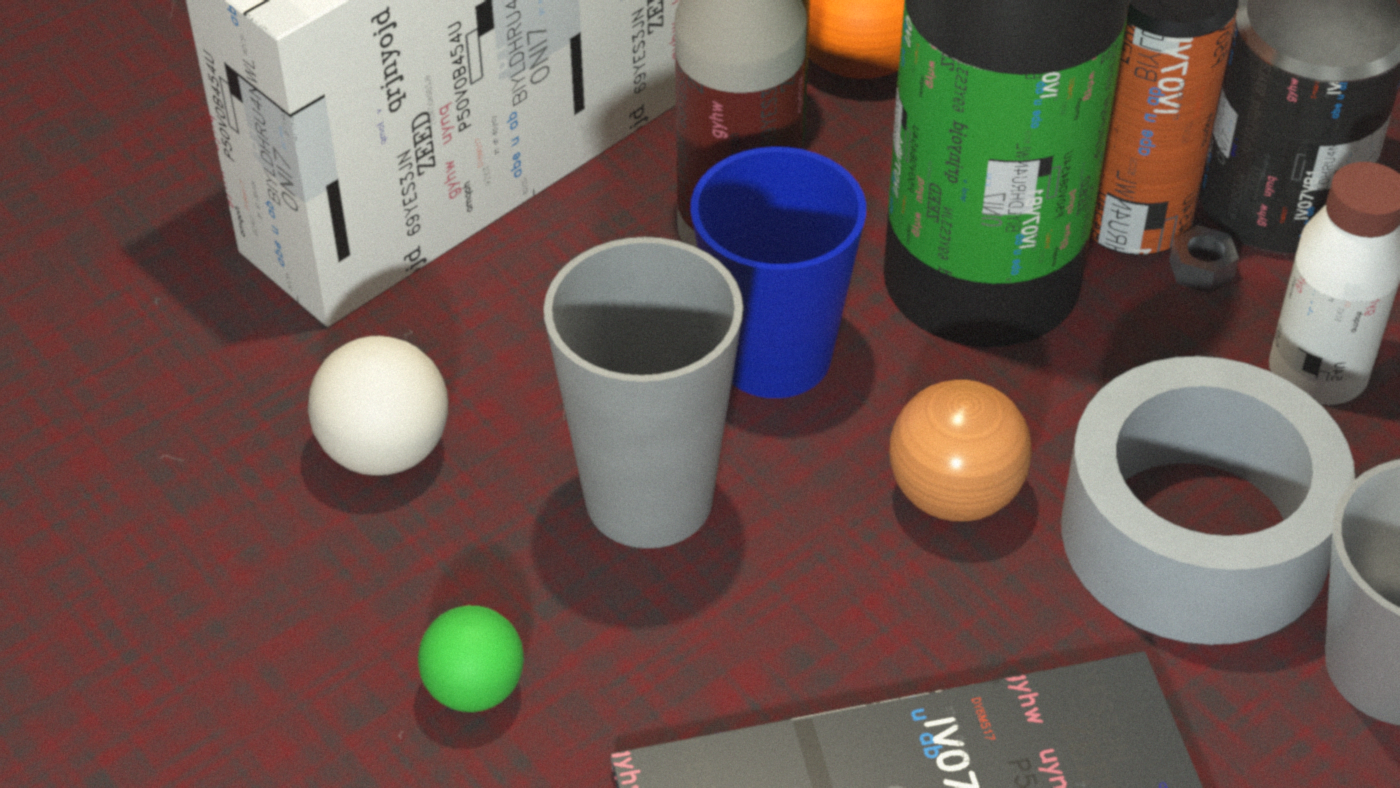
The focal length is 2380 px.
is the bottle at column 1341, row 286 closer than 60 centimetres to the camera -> No.
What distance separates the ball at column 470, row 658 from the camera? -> 88.1 centimetres.
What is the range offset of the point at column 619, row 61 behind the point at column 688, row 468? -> 16.2 centimetres.
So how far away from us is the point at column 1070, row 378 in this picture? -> 102.0 centimetres.
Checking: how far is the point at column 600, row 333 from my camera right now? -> 93.8 centimetres.
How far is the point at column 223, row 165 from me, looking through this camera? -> 103.0 centimetres.
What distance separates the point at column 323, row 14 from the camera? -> 92.9 centimetres.
